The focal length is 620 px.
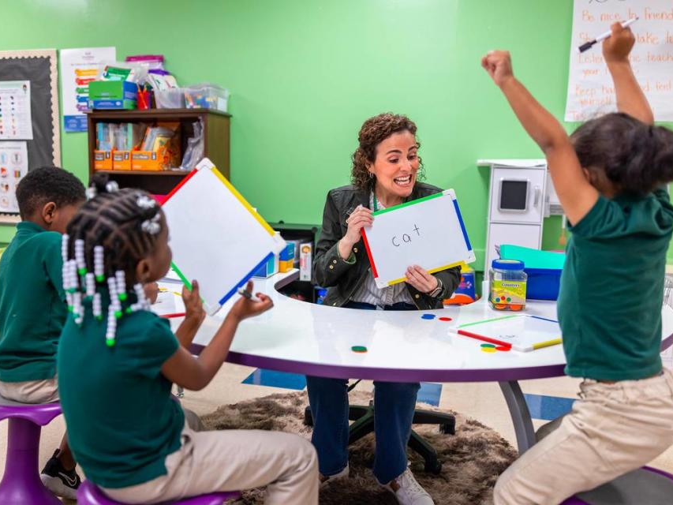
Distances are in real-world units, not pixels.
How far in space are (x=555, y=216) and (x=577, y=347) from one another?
2598 millimetres

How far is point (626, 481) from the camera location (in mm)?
1237

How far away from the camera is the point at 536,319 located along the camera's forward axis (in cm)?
169

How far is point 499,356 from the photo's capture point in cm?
136

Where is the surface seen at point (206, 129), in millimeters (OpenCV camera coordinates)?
(-781, -740, 3683)

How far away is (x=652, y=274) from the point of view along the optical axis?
1.14 m

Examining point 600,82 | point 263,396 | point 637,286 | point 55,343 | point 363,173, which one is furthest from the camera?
point 600,82

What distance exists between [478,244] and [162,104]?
6.96 feet

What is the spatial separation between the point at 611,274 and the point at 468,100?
8.88ft

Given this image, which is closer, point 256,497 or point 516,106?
point 516,106

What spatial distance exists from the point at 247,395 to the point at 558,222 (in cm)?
205

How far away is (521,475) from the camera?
1.17m

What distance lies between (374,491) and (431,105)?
2.40 meters

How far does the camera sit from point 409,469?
6.57 feet

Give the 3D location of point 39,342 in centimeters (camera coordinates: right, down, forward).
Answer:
(-82, 25, 168)

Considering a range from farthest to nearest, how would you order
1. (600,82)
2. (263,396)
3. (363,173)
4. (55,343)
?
(600,82) → (263,396) → (363,173) → (55,343)

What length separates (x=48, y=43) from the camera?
167 inches

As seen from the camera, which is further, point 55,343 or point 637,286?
point 55,343

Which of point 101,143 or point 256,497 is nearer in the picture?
point 256,497

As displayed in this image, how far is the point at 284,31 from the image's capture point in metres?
3.84

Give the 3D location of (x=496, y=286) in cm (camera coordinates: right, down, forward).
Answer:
(47, 10, 182)

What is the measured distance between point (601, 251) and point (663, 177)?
0.17m

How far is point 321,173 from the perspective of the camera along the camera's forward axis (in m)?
3.92
